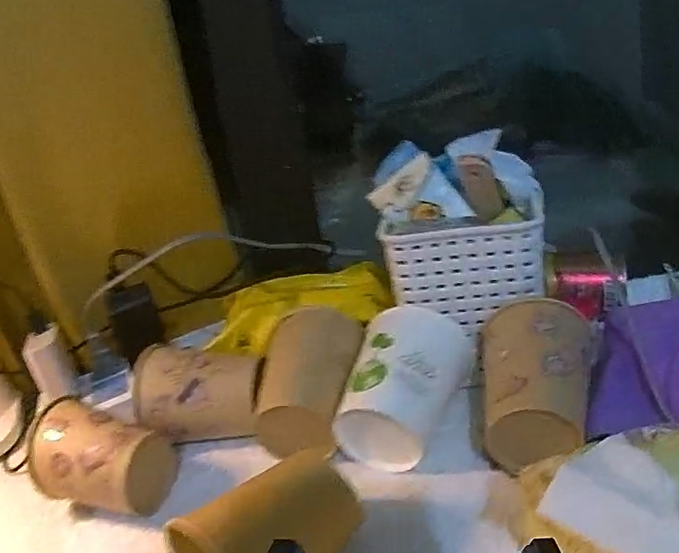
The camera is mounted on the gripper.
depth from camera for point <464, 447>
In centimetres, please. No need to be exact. That's 32 centimetres.
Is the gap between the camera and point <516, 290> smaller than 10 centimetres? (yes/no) no
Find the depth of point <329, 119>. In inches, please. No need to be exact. That's 19 inches.
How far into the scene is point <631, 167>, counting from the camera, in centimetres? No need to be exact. Somewhere near 57 centimetres.
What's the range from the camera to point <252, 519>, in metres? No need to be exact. 0.22 metres from the camera.
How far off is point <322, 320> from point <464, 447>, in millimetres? Roughly 124 millimetres.
